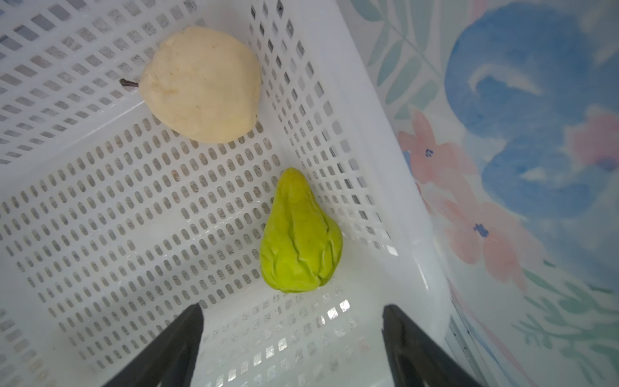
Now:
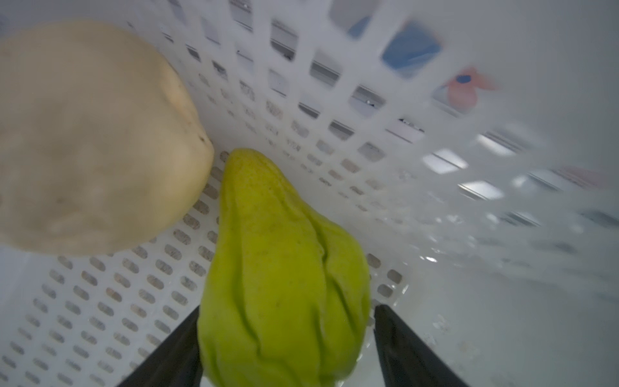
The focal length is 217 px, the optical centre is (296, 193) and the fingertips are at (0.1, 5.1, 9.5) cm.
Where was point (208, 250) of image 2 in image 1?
[232, 164]
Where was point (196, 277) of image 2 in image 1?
[218, 174]
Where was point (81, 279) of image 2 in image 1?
[160, 133]
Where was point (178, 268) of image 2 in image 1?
[211, 164]
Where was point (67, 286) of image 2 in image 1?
[150, 133]
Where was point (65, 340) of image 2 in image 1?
[131, 162]
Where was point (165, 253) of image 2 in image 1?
[207, 152]
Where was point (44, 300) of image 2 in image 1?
[132, 133]
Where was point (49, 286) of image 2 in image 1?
[139, 127]
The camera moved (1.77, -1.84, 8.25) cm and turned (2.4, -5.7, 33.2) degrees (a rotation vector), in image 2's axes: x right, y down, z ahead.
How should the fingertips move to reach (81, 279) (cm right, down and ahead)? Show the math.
Match in image 1: (160, 133)
Lens distortion: small
Corrected for the turn = (160, 133) rotated by (-2.4, 5.7, -33.2) degrees = (181, 218)
Disparity in x = 181 - 81 = 100 px
Pixels from centre = 181 - 296 = -115 px
Depth = (focal length · move right - pixels from centre · move ahead) / disparity = (217 · 1.77 - (-115) · 8.25) / 100 = (384.09 - (-948.75)) / 100 = 1332.84 / 100 = 13.3 cm
Right of the camera ≈ -13.2 cm
Down from the camera ≈ 4.9 cm
From the fingertips = (right, down, depth) - fingertips = (-13.2, 4.9, 13.3) - (0.1, 5.1, 9.5) = (-13.3, -0.2, 3.8) cm
Is that point where the fingertips would close? no
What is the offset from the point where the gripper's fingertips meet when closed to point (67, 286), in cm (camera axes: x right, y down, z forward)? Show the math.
Match in image 1: (150, 133)
Lens distortion: small
Corrected for the turn = (150, 133) rotated by (-2.4, 5.7, -33.2) degrees = (173, 223)
Disparity in x = 173 - 67 = 106 px
Pixels from centre = 173 - 296 = -123 px
Depth = (focal length · move right - pixels from centre · move ahead) / disparity = (217 · 1.77 - (-123) · 8.25) / 106 = (384.09 - (-1014.75)) / 106 = 1398.84 / 106 = 13.2 cm
Right of the camera ≈ -13.9 cm
Down from the camera ≈ 5.2 cm
From the fingertips = (right, down, depth) - fingertips = (-13.9, 5.2, 13.2) - (0.1, 5.1, 9.5) = (-14.0, 0.1, 3.7) cm
Is that point where the fingertips would close? no
